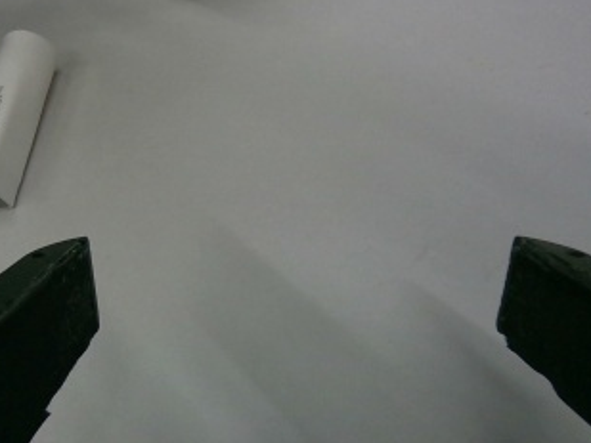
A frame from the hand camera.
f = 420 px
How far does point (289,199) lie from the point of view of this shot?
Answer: 14.8 cm.
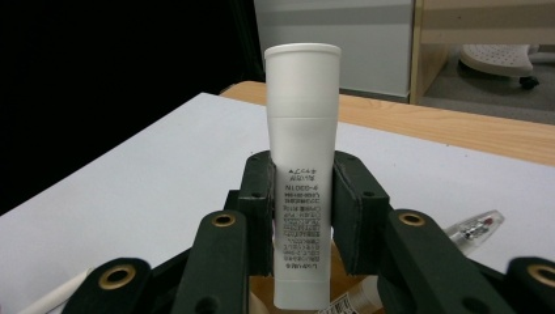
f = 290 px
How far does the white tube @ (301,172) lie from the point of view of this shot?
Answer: 7.7 cm.
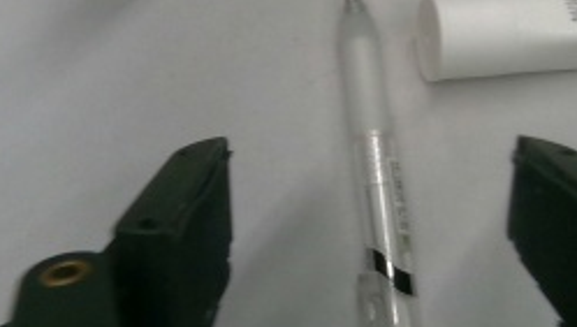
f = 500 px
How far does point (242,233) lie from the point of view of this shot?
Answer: 13.7 cm.
